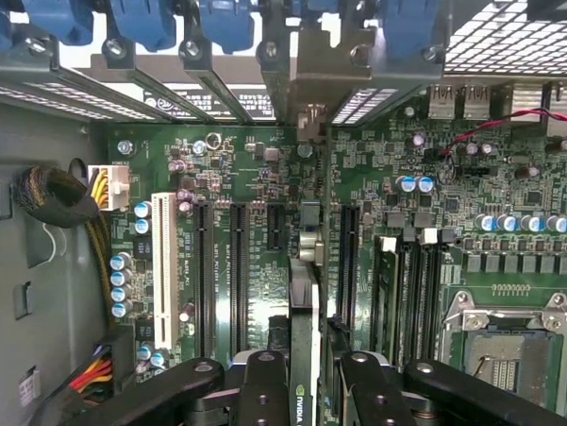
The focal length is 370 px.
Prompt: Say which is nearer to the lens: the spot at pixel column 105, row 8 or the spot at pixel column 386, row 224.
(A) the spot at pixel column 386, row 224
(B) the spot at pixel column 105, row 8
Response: B

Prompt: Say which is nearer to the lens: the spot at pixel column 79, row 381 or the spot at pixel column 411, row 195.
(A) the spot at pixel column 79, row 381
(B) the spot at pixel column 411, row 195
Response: A

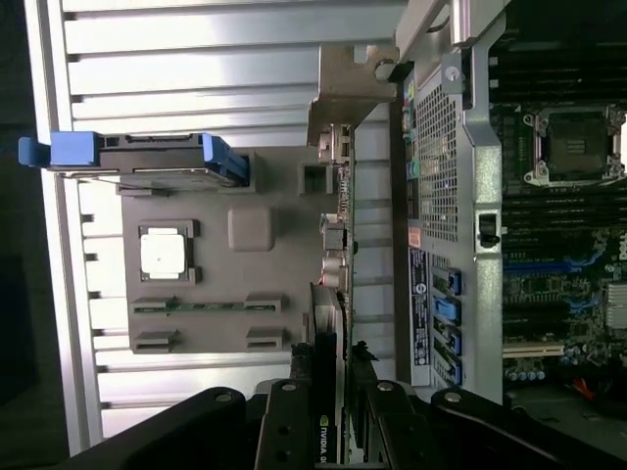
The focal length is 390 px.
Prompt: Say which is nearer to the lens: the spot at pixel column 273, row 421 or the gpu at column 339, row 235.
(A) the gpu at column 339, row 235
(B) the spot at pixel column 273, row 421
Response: B

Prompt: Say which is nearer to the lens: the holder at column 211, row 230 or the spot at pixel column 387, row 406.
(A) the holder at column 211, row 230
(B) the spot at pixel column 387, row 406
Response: B

